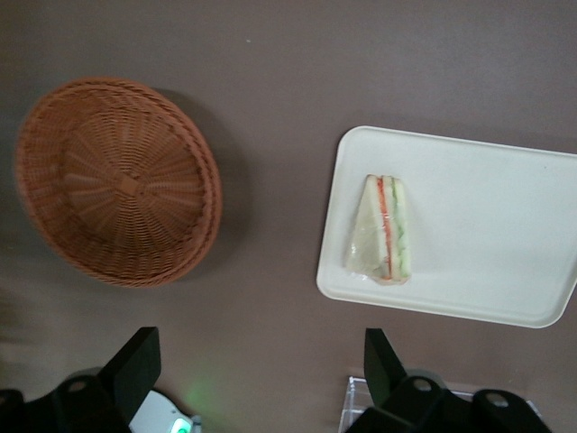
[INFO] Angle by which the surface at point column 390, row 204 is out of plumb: 41 degrees
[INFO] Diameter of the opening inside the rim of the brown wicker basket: 27.3 centimeters
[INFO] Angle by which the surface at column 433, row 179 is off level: 0 degrees
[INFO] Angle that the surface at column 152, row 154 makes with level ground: 1 degree
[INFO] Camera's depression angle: 71 degrees
